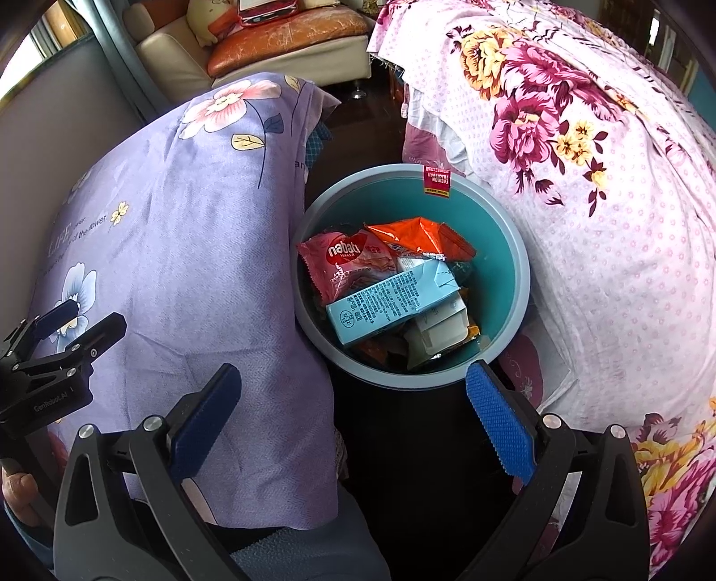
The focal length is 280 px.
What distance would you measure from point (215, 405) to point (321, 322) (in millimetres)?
165

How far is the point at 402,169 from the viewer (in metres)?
0.284

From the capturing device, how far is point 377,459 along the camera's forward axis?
513 millimetres

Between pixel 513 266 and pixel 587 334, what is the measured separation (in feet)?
0.398

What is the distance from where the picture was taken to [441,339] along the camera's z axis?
302mm

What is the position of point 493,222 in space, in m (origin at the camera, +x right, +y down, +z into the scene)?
(0.151, -0.071, 0.262)

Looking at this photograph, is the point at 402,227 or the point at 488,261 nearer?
the point at 402,227

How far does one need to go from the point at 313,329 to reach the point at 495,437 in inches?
6.83

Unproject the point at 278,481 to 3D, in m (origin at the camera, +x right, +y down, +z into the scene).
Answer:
(-0.049, 0.125, 0.141)

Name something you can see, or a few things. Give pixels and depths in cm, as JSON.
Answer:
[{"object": "blue carton", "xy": [393, 304], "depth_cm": 23.8}, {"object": "teal bin", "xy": [506, 276], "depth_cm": 25.5}]

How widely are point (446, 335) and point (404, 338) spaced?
0.062 m

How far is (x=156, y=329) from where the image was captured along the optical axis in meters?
0.189

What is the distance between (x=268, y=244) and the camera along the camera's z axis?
0.684 ft

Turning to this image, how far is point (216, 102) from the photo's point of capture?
31.2 cm

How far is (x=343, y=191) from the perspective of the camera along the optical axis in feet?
0.930

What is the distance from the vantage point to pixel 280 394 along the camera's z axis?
0.165 meters

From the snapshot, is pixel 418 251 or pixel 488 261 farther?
pixel 488 261

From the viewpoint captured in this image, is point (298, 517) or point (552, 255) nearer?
point (298, 517)
